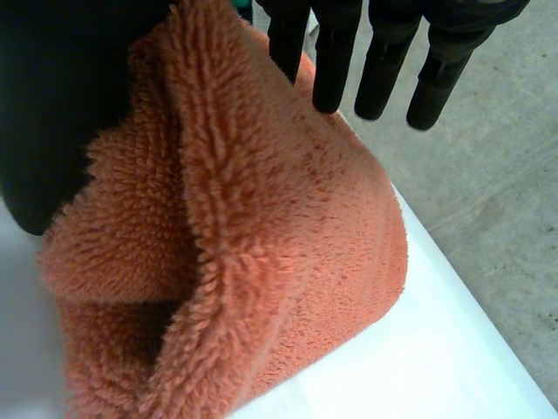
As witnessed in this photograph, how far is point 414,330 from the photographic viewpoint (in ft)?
0.883

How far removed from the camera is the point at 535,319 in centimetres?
52.0

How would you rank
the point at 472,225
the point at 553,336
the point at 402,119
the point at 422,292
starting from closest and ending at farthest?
the point at 422,292 → the point at 553,336 → the point at 472,225 → the point at 402,119

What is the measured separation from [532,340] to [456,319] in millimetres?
250

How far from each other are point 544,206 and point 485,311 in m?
0.191

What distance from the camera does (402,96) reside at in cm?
70.5

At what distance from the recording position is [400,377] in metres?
0.209

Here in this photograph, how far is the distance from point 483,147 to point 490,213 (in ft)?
0.388

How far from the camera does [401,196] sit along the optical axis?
26.07 inches

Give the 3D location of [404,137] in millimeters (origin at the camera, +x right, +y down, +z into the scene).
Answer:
(259, -139, 688)

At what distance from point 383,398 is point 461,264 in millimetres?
487

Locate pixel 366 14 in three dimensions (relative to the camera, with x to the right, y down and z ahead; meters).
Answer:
(0.209, -0.443, 0.786)

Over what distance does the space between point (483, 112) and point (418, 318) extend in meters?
0.479

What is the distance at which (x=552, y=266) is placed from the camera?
0.518m

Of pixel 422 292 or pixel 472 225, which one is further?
pixel 472 225

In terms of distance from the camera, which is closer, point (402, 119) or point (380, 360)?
point (380, 360)

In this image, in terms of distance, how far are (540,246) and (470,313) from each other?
0.188 metres

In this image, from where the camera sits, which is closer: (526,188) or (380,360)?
(380,360)

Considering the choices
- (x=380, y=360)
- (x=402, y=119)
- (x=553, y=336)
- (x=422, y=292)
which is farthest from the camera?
(x=402, y=119)

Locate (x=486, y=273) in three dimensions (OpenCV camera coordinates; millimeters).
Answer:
(352, 112, 568)

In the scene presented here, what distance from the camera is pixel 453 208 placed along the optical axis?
2.016 ft

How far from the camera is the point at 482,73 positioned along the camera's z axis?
2.023 feet

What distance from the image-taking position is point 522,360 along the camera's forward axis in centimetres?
52.1
